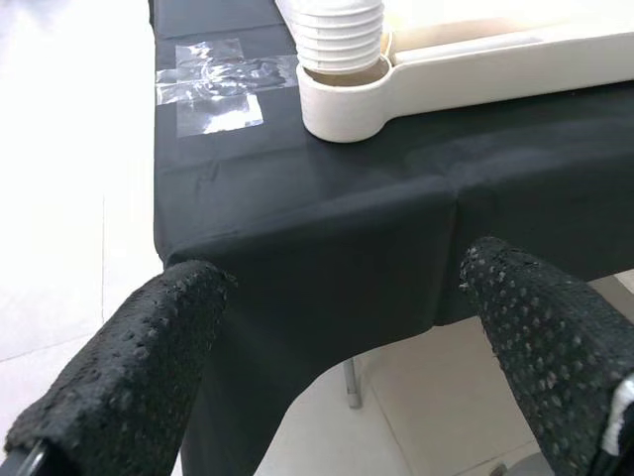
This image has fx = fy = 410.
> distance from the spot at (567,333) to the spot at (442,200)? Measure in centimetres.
approx 21 cm
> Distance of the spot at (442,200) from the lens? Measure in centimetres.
Roughly 26 cm from the viewpoint.
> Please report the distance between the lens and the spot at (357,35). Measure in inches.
I'd estimate 8 in.
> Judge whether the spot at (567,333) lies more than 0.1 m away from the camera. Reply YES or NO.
NO
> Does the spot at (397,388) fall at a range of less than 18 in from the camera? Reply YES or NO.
NO
